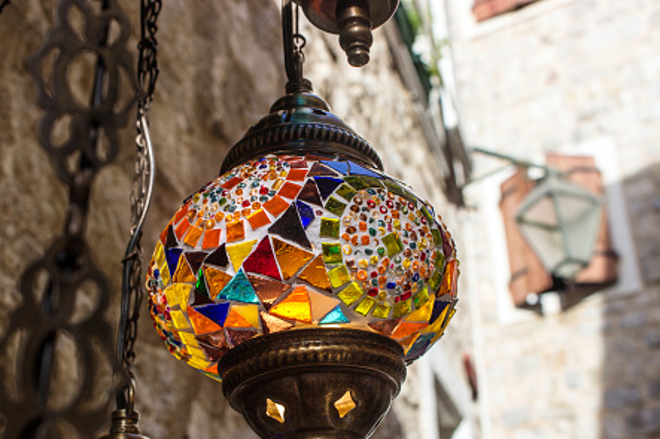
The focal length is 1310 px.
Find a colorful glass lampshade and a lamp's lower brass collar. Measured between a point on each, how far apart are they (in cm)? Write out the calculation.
Colorful glass lampshade: pixel (300, 258), depth ≈ 71.5 cm
Lamp's lower brass collar: pixel (315, 393), depth ≈ 72.3 cm
Offset in the image plane ≈ 7.5 cm
Depth offset = 72.3 − 71.5 = 0.8 cm
Total distance = √(offset in the image plane² + depth offset²) = √(7.5² + 0.8²) = 7.5 cm
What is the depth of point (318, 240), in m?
0.72
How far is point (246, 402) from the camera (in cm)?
74.6
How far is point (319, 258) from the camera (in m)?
0.71
